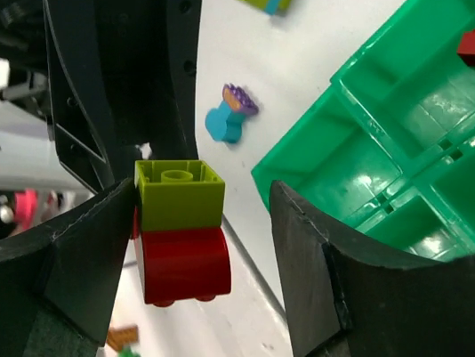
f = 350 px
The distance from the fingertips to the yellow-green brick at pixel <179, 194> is 0.02m.
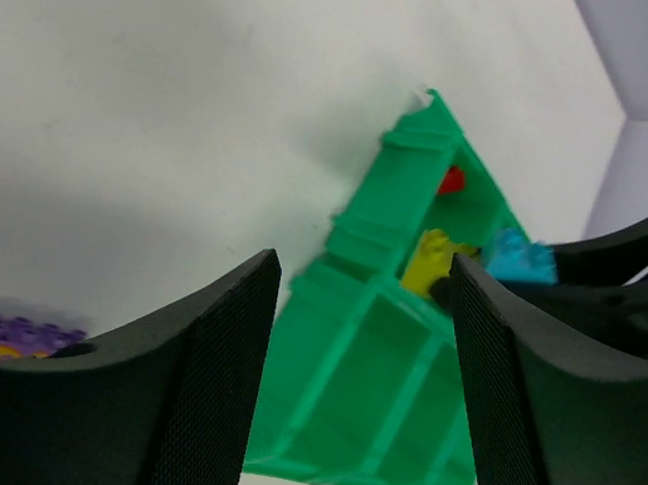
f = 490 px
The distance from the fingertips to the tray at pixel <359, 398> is 0.34m.
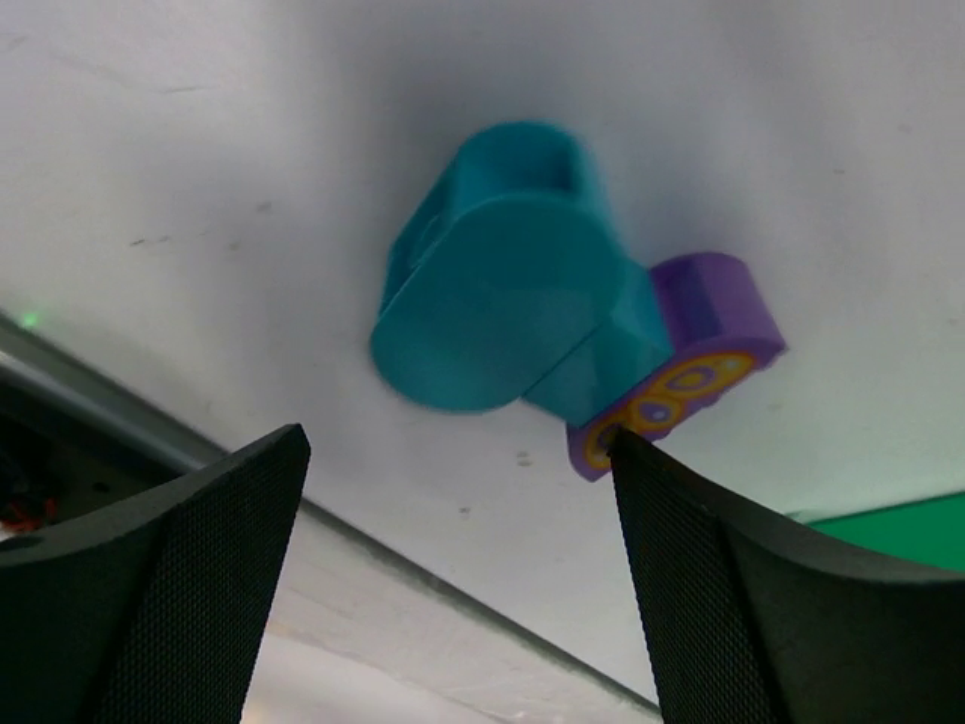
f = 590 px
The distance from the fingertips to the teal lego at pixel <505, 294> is 0.05m.
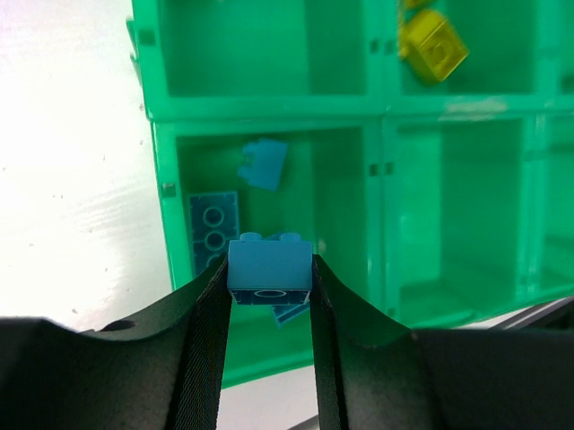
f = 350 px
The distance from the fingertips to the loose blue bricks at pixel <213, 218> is 0.09m.
